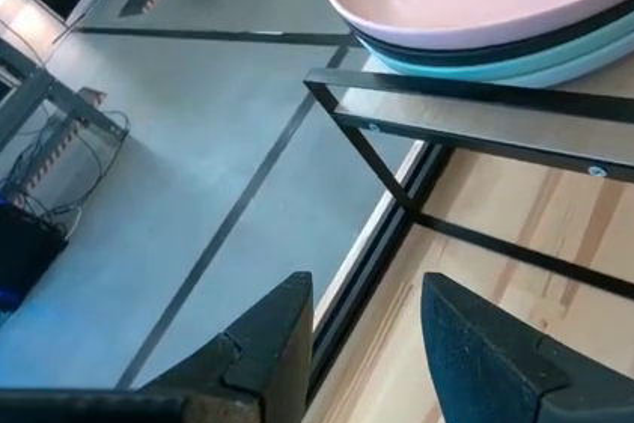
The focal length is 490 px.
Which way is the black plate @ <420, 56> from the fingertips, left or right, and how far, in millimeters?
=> Measured left/right from the fingertips, the black plate sits 34 millimeters right.
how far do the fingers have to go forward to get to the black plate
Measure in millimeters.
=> In the pointing direction, the distance still to close between the jaws and the black plate is 148 millimeters.
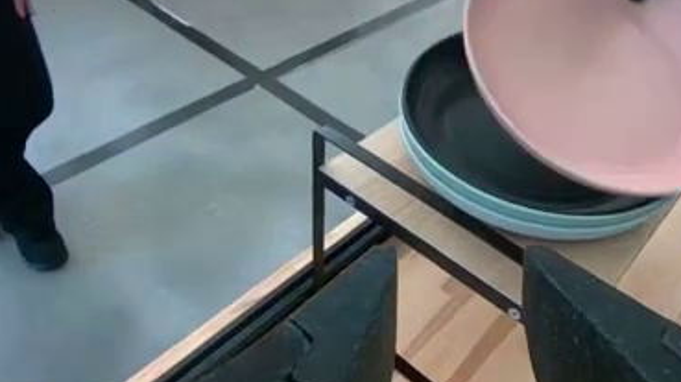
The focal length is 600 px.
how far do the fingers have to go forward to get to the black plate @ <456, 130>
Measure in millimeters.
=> In the pointing direction, the distance still to close between the jaws and the black plate is 304 millimeters.
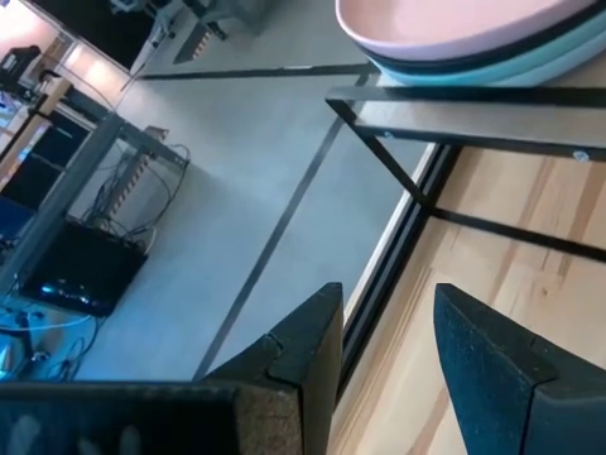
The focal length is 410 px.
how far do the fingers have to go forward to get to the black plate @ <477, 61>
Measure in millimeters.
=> In the pointing direction, the distance still to close between the jaws and the black plate @ <477, 61> is 123 millimeters.
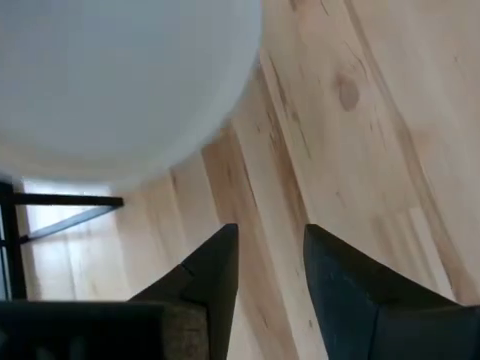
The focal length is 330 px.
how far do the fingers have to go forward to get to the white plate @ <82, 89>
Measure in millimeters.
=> In the pointing direction, the distance still to close between the jaws and the white plate is 86 millimeters.
